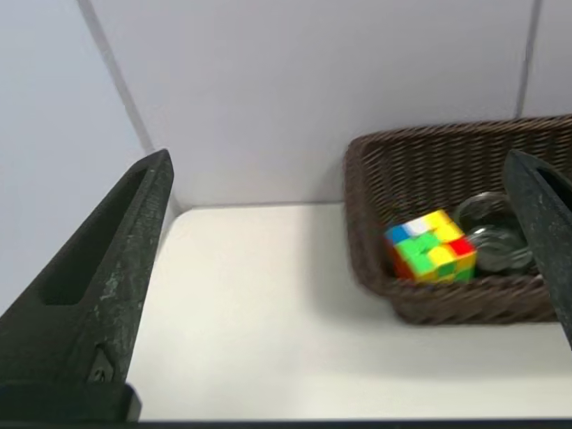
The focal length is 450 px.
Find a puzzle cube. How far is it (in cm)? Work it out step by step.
Location: (432, 250)
Opposite edges: (394, 261), (467, 241)
Size in the image = √((467 − 394)² + (261 − 241)²) = 76 px
Real size ≈ 6.3 cm
Distance = focal length × real size ÷ size in the image = 450 × 6.3 ÷ 76 = 37.3 cm
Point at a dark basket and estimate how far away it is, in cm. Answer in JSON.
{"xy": [416, 169], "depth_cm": 46.9}
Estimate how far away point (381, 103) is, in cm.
45.1
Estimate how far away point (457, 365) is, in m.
0.371
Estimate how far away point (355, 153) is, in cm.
44.2
